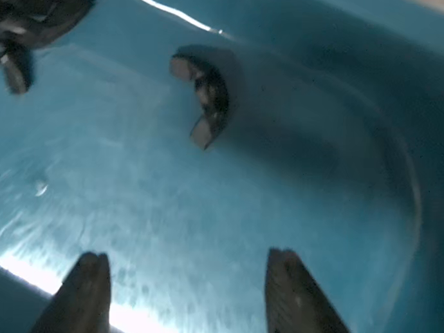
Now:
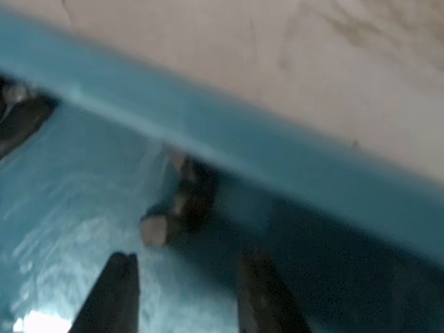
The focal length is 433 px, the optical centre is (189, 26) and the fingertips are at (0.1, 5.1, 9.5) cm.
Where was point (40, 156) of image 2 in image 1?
[75, 51]
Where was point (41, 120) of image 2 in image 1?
[80, 16]
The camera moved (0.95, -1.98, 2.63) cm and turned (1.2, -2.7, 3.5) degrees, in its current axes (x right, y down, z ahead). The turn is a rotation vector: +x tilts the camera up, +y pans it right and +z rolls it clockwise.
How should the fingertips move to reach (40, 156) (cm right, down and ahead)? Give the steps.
Same point in image 1: (75, 51)
Lens distortion: small
Without the rotation = (75, 51) rotated by (-1.2, 2.7, -3.5) degrees = (98, 66)
Shift in y = 66 − 156 = -90 px
Pixels from centre = 66 − 26 = 40 px
Depth = (focal length × move down − pixels from centre × move ahead) ÷ shift = (433 × (-1.98) − 40 × 2.63) ÷ (-90) = (-857.34 − 105.2) ÷ (-90) = -962.54 ÷ (-90) = 10.7 cm
Right of the camera ≈ -3.7 cm
Down from the camera ≈ 3.0 cm
From the fingertips = (right, down, depth) − fingertips = (-3.7, 3.0, 10.7) − (0.1, 5.1, 9.5) = (-3.8, -2.1, 1.2) cm
Between the fingers? no
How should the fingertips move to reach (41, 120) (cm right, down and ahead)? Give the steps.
Same point in image 1: (80, 16)
Lens distortion: small, but non-square pixels can throw off triangulation
Estimated depth ≈ 10.7 cm
Right of the camera = (x − centre x) × depth ÷ focal length = (41 − 189) × 10.7 ÷ 433 = -3.7 cm
Down from the camera = (y − centre y) × depth ÷ focal length = (120 − 26) × 10.7 ÷ 433 = 2.3 cm
From the fingertips = (right, down, depth) − fingertips = (-3.7, 2.3, 10.7) − (0.1, 5.1, 9.5) = (-3.8, -2.8, 1.2) cm
Between the fingers? no
